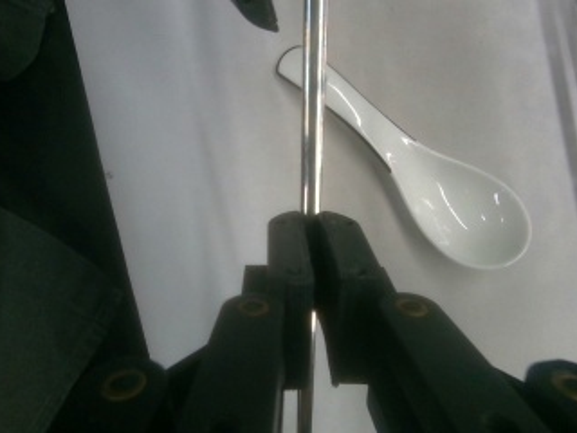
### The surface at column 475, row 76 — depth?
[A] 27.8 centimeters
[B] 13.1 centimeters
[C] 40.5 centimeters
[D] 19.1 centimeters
D

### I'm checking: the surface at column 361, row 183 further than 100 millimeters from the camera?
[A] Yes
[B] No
A

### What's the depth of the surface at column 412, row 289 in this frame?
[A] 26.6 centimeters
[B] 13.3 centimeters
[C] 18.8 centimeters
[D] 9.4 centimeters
C

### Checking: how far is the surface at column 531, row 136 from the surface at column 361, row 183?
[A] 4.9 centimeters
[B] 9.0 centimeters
B

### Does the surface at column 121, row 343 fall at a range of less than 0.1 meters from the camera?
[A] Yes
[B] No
B

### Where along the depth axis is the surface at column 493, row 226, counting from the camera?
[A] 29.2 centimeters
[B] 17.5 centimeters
B

